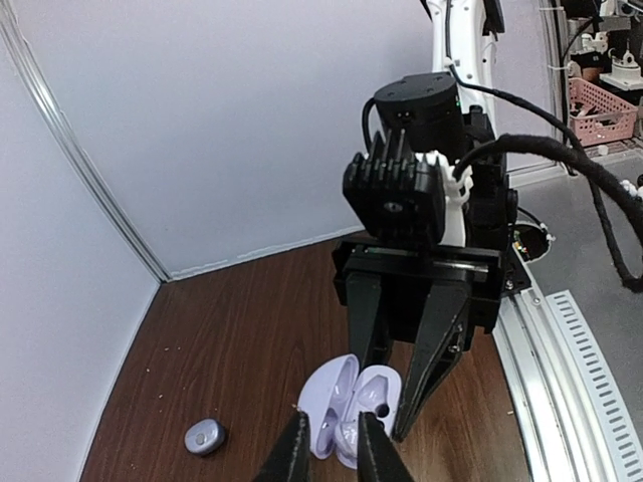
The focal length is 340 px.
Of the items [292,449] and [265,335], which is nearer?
[292,449]

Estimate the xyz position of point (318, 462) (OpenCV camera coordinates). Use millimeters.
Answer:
(-14, 251, 350)

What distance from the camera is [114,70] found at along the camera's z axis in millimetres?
527

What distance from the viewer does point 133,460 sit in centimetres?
41.6

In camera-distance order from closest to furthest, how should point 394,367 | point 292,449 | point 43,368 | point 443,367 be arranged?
1. point 292,449
2. point 443,367
3. point 394,367
4. point 43,368

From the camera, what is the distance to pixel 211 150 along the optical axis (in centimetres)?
64.2

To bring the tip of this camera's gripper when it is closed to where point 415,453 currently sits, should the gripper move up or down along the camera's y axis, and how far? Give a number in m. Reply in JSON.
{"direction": "down", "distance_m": 0.171}

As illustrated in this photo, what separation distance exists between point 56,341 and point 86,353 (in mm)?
77

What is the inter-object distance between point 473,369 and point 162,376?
1.722ft

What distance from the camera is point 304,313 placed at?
0.553 meters

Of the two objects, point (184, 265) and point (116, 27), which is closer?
point (116, 27)

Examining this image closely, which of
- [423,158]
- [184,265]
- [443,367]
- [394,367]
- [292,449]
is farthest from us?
[184,265]

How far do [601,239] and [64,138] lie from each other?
1095 mm

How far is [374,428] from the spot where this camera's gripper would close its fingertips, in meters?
0.018

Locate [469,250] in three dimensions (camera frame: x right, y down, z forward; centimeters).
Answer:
(7.5, 0.0, 17.2)

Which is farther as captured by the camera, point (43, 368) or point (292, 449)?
point (43, 368)

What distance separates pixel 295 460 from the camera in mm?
67

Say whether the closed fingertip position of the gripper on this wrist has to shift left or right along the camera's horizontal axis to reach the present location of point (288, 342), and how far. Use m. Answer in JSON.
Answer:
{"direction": "left", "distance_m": 0.066}

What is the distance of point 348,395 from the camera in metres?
0.138

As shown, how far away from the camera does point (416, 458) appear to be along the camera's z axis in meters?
0.317

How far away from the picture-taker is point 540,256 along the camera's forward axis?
17.91 inches

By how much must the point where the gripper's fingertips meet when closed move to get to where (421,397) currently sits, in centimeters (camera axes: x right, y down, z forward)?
(4.4, 1.9, 5.9)

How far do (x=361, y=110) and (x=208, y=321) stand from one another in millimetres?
496

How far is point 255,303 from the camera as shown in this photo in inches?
24.27

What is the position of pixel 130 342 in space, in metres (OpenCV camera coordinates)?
(-0.467, 0.213, 0.676)

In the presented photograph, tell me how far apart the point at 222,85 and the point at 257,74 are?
72 mm

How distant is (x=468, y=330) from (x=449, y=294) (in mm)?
49
